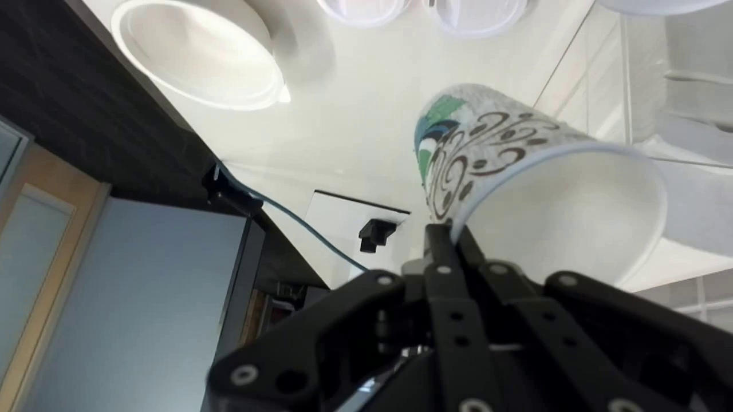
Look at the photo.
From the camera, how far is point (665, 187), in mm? 164 millimetres
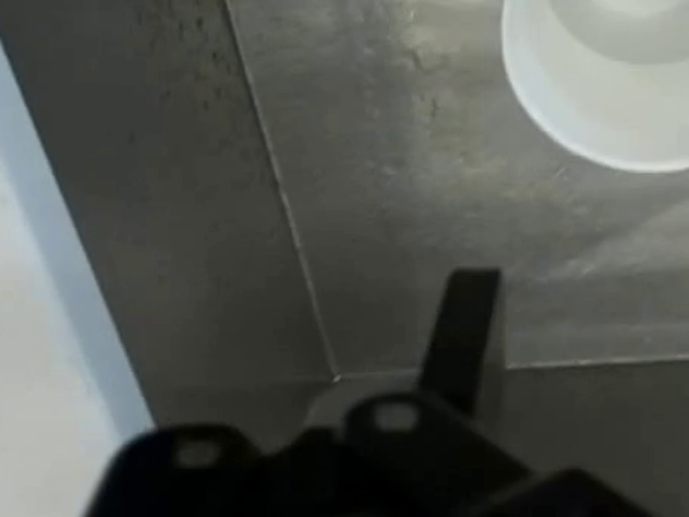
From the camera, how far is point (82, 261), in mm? 326 millimetres
